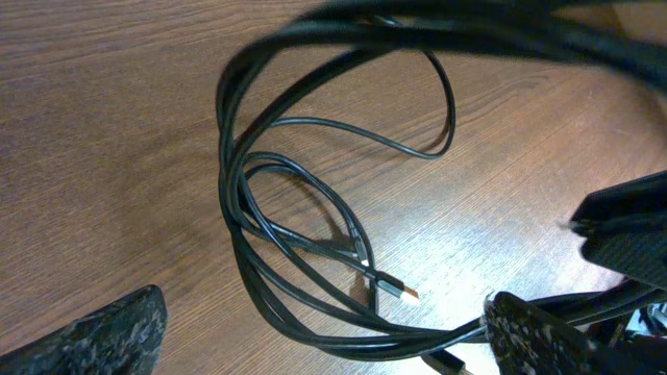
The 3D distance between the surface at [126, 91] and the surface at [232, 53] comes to 0.088 m.
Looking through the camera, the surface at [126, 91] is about 0.238 m away.
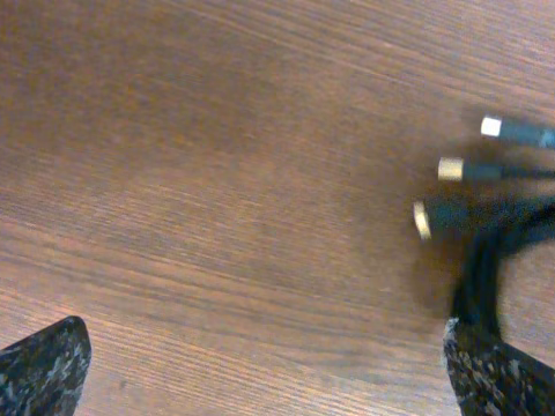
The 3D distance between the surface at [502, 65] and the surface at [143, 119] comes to 0.220 m.
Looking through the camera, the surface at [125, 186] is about 0.205 m away.
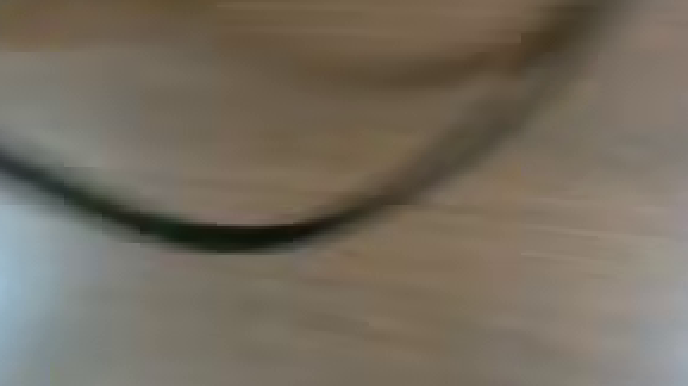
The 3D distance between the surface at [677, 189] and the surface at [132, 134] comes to 0.143 m.
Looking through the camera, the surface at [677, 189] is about 0.198 m away.
